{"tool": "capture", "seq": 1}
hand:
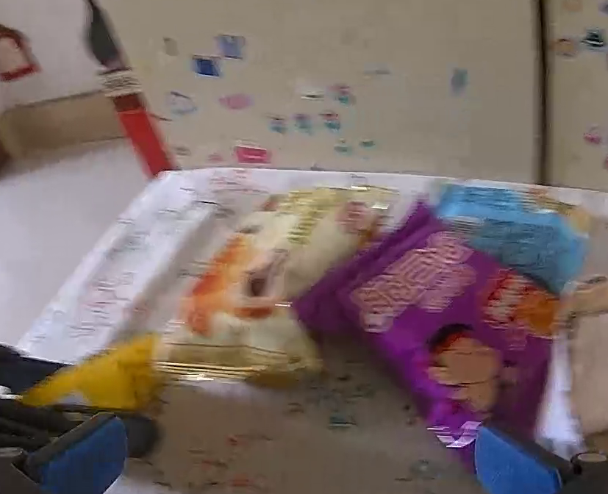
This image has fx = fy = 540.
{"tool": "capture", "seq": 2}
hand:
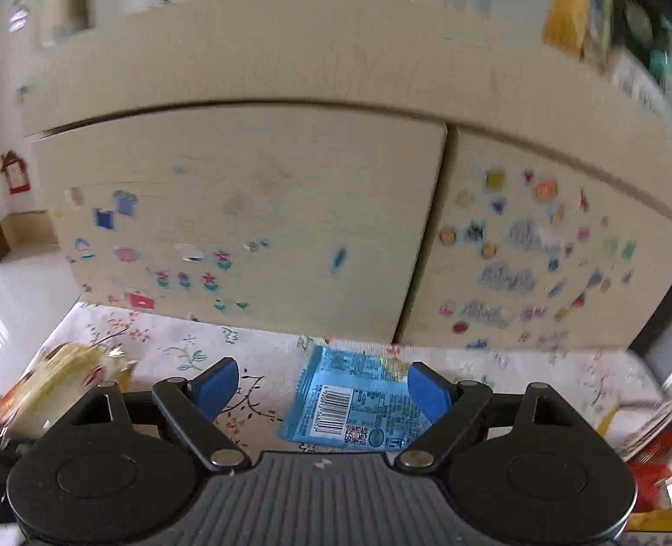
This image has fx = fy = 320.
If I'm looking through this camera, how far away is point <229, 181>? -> About 158 mm
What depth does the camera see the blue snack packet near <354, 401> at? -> About 173 mm
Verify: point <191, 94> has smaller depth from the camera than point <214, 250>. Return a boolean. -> True
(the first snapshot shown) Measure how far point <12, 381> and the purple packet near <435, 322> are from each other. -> About 191 mm
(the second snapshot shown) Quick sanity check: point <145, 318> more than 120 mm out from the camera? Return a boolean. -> True
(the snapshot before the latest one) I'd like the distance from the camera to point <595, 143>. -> About 271 mm
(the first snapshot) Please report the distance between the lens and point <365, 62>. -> About 295 mm
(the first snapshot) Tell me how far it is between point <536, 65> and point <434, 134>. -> About 77 mm
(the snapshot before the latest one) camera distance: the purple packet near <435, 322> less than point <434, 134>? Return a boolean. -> True
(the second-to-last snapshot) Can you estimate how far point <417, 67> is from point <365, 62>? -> About 30 mm
